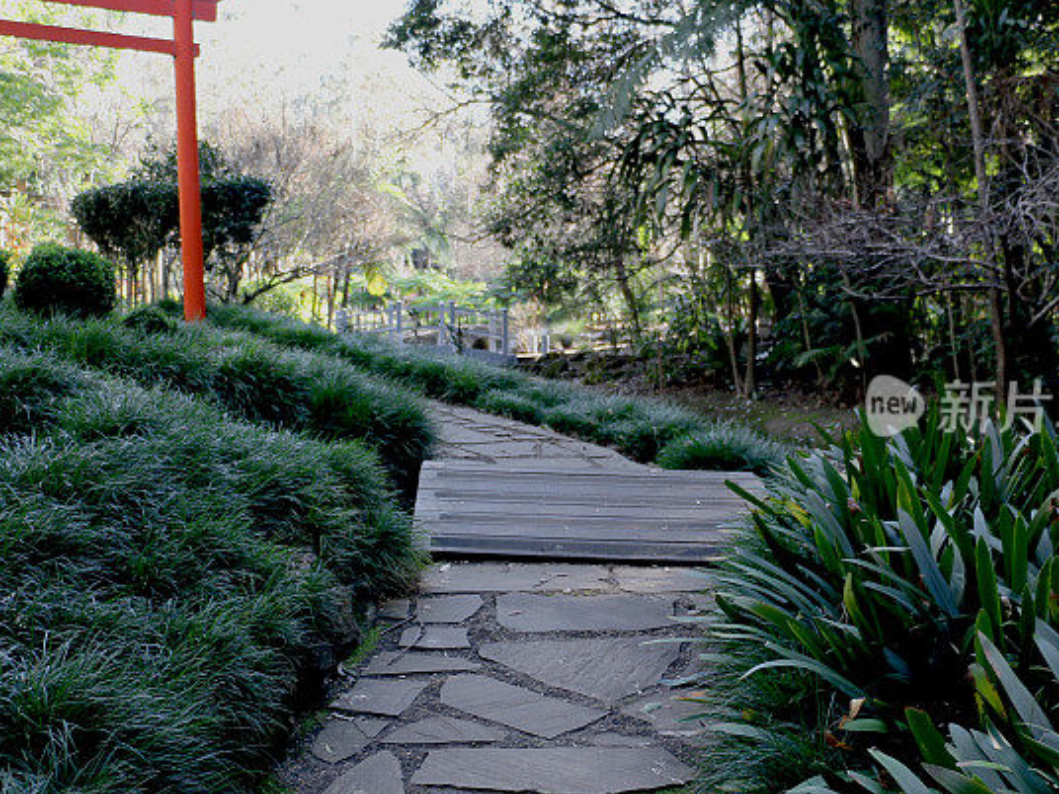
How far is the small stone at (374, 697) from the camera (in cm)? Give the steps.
Edge pixels: (332, 704), (428, 682)
Actual size: about 24.6 cm
Apparent size = sqrt((428 - 332)^2 + (704 - 682)^2) = 98 px
Focal length: about 980 px
Distance = focal length * actual size / apparent size = 980 * 24.6 / 98 = 246.0 cm
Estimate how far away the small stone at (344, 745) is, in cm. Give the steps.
Edge pixels: (313, 741), (370, 741)
Actual size: about 12.9 cm
Apparent size = 370 - 313 = 57 px
Distance = focal length * actual size / apparent size = 980 * 12.9 / 57 = 221.8 cm
